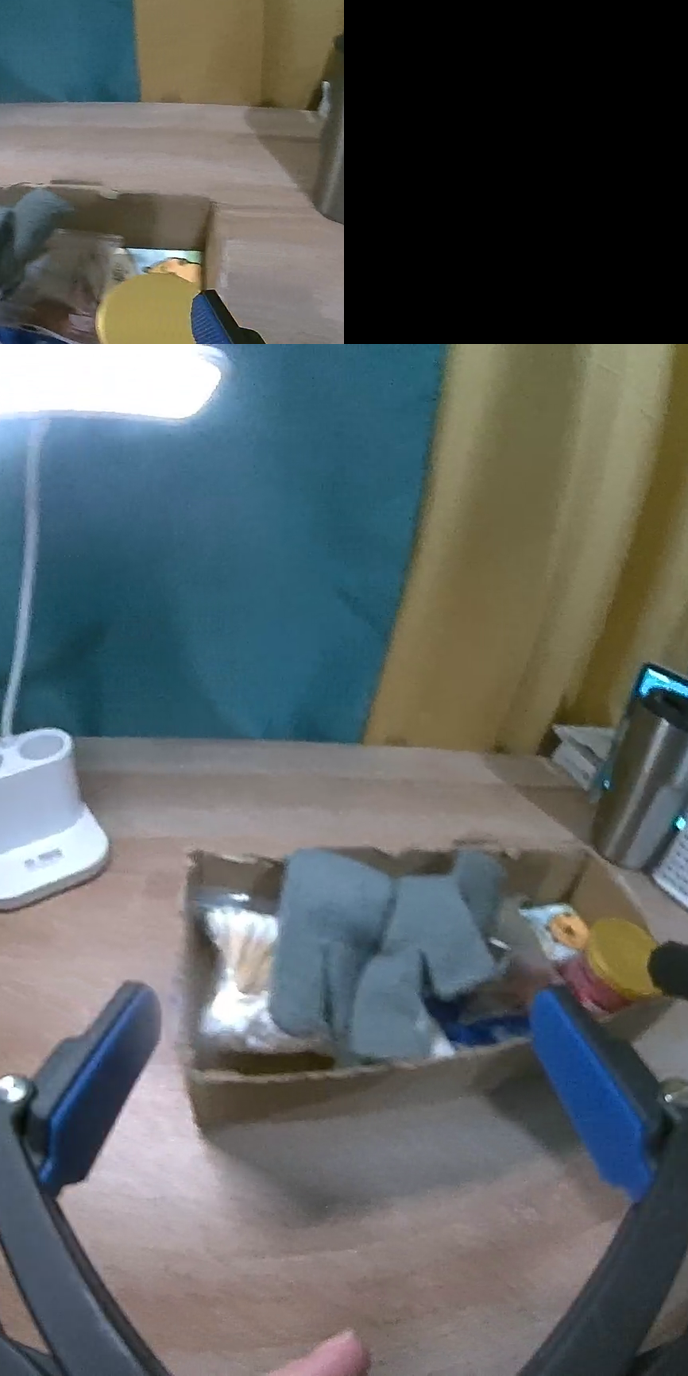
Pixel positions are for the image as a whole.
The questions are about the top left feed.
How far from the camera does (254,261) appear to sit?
26.8 cm

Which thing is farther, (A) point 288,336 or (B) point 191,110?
(B) point 191,110

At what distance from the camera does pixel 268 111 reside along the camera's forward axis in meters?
0.467

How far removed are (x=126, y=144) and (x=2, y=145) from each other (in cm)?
15.3

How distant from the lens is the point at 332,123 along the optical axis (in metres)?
0.274

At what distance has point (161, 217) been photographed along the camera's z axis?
0.756 ft

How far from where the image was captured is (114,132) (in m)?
0.415

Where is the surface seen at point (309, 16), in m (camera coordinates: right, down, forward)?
(0.186, -0.199, 0.400)

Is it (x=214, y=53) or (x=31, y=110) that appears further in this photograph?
(x=31, y=110)

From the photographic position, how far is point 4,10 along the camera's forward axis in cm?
37.7

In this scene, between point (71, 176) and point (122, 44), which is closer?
point (71, 176)

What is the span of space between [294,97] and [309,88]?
0.028 metres

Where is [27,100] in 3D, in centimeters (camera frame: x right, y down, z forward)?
(-20.7, -10.8, 47.5)

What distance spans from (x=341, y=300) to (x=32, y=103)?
0.457m

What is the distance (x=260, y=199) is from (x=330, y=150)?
0.268 feet

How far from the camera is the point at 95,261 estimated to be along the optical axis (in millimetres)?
202

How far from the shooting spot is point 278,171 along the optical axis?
0.361 m

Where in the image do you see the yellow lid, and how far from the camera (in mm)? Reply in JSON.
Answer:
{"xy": [148, 324], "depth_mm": 154}
